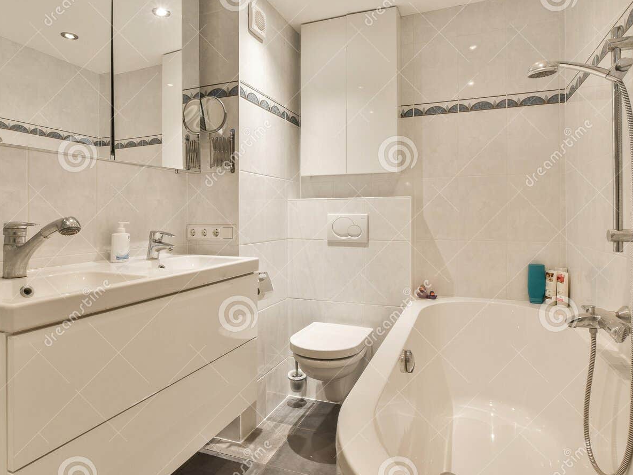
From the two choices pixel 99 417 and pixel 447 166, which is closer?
pixel 99 417

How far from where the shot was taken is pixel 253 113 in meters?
2.12

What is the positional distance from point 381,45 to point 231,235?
145cm

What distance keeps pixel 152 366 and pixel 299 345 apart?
2.87 ft

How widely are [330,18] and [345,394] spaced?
7.51ft

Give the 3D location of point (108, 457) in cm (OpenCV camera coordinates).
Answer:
(-58, 61, 109)

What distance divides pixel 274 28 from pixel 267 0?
0.15 metres

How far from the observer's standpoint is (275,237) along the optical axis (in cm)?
237

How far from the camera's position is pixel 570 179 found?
6.91ft

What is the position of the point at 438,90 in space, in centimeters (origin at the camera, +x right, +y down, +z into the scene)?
(74, -89, 243)

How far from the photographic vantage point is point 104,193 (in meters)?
1.63

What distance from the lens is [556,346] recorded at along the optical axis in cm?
181

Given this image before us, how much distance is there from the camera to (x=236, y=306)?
1.70m

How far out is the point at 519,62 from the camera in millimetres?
2261

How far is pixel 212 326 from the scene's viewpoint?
5.01 ft

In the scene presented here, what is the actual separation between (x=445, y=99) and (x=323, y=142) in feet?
2.55

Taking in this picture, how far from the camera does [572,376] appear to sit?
1658mm

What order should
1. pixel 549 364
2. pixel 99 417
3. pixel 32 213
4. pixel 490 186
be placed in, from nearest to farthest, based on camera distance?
pixel 99 417
pixel 32 213
pixel 549 364
pixel 490 186

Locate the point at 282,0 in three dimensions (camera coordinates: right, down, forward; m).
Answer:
(-0.19, -1.35, 2.30)

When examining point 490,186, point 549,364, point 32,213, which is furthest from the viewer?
point 490,186

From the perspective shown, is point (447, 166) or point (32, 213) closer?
point (32, 213)

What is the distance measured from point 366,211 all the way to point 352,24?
114 centimetres

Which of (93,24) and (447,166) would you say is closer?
(93,24)
